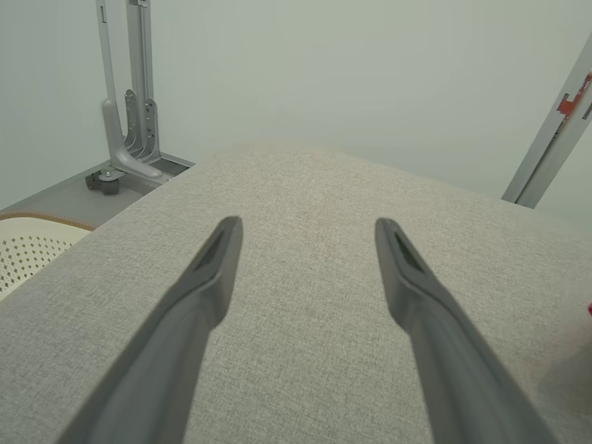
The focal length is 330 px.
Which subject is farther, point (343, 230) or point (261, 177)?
point (261, 177)

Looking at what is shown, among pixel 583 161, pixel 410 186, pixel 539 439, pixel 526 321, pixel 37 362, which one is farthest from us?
pixel 583 161

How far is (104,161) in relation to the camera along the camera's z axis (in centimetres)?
90.8

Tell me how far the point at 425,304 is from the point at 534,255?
0.353 metres

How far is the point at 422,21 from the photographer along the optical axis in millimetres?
641

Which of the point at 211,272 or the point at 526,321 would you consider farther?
the point at 526,321

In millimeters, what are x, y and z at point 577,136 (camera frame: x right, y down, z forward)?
(576, -176, 647)

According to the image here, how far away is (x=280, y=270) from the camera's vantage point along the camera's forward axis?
0.918 feet

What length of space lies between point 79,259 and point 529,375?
1.180ft

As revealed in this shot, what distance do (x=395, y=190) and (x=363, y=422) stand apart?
0.291 meters

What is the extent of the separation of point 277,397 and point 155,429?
0.537 ft

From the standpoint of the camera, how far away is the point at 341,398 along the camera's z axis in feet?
0.675

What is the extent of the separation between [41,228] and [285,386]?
62.2 cm

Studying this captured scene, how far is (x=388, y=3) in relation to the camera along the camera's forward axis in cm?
64.5

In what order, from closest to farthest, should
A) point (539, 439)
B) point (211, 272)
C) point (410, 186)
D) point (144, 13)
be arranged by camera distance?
point (539, 439) → point (211, 272) → point (410, 186) → point (144, 13)

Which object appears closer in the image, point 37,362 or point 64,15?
point 37,362

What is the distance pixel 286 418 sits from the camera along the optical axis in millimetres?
195

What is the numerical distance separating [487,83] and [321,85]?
0.355 metres

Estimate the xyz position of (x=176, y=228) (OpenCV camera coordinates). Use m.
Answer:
(-0.114, 0.006, 0.314)

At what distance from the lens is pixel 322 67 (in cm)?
75.0

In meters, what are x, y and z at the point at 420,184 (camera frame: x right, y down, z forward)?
(0.174, -0.053, 0.459)

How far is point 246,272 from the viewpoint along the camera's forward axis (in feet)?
0.903

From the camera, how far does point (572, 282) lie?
0.318 metres
